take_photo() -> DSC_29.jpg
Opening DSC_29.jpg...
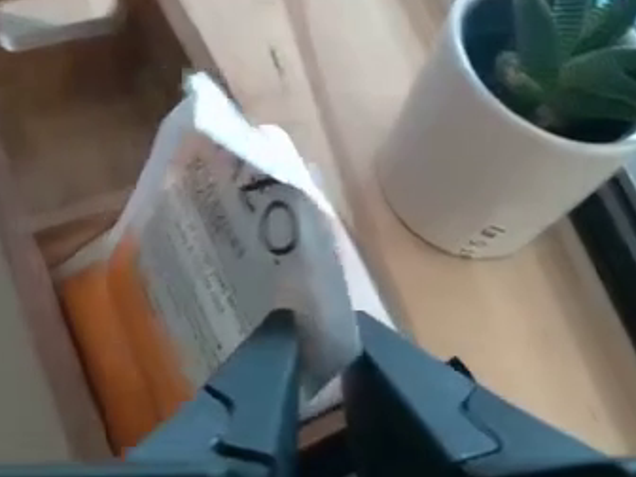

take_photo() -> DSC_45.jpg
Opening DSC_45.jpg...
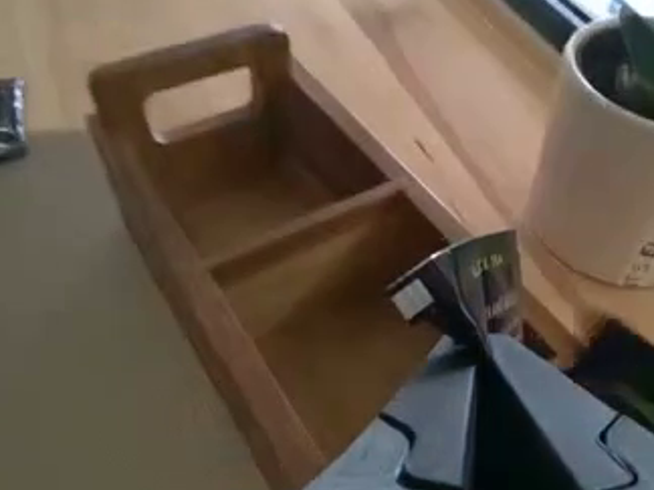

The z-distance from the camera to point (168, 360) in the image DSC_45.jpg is 0.221 metres.
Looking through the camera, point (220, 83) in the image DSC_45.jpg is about 0.330 metres away.
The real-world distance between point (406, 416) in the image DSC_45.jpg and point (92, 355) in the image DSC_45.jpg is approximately 0.173 metres.
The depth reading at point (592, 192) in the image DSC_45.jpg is 0.218 metres.
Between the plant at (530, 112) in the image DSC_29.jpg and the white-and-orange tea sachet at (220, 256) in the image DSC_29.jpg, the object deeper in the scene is the plant.
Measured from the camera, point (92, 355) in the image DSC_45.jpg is 0.223 metres away.
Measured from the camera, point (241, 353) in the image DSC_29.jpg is 0.084 metres away.
